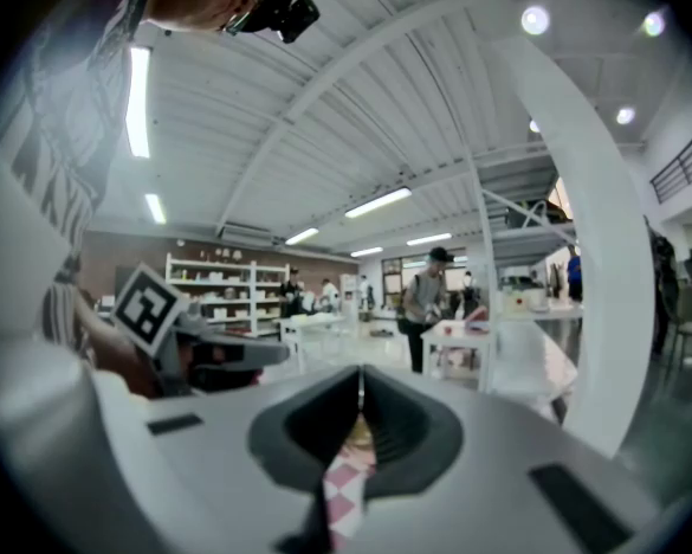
> Quick one: point (278,243) nearer the lens than point (309,161)?
Options: Yes | No
No
> Depth to point (226,192), please.
Options: 172 cm | 260 cm
260 cm
> Estimate the distance that separates point (309,161) and point (226,192).
Options: 65 cm | 103 cm | 41 cm | 163 cm
163 cm
> Tell me the distance from the camera to point (356,175).
Options: 850 cm | 455 cm | 1586 cm | 244 cm
244 cm
> Say the depth of point (407,181).
Options: 145 cm | 51 cm | 85 cm | 244 cm
244 cm
> how far away is point (278,243) from point (407,181)
Options: 105 cm | 373 cm | 197 cm | 55 cm
373 cm
> Can you tell me which is farther away, point (373,201) or point (370,353)?
Options: point (370,353) | point (373,201)
point (370,353)
> What is the true 3D distance from point (370,353) to point (373,201)?
Options: 262 cm | 473 cm | 145 cm | 853 cm
262 cm
